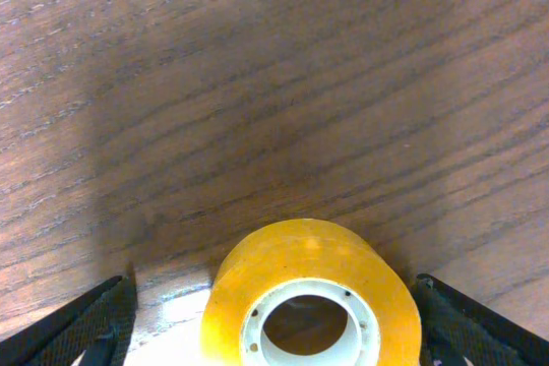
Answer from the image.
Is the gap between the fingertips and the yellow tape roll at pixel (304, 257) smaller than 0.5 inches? No
